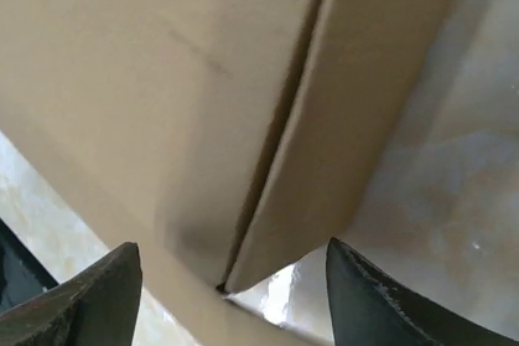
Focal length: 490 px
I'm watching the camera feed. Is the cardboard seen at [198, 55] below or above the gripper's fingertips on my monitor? above
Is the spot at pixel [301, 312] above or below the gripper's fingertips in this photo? below
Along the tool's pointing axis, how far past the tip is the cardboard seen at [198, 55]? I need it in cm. approx. 2.6 cm
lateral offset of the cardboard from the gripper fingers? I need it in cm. 0.8 cm to the left
